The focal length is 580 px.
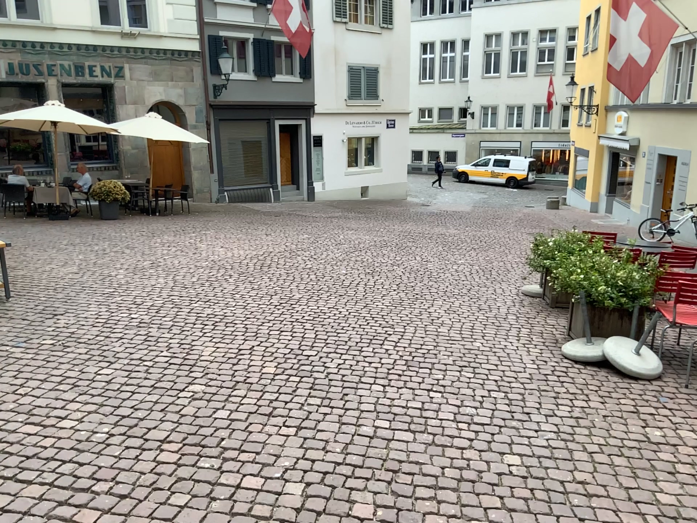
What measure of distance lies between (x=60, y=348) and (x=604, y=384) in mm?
4103

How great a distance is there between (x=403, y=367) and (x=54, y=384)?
7.92 ft

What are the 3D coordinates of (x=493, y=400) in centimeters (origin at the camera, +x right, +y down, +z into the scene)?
(100, 93, 385)

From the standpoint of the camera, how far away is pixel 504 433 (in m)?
3.38

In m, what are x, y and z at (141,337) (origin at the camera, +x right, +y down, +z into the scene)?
(-1.66, 0.63, 4.76)

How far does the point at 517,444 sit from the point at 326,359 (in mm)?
1661

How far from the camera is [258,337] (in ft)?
16.1

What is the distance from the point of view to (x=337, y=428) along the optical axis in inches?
130

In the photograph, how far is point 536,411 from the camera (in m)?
3.70

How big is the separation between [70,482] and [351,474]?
130 cm

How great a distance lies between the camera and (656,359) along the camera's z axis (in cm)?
462

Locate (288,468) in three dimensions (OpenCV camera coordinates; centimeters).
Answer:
(-27, 102, 284)

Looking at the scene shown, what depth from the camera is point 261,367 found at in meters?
4.21

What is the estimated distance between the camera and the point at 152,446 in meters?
2.99

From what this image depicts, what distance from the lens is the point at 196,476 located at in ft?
8.96

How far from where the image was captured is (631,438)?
3.40m

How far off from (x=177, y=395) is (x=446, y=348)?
7.53ft
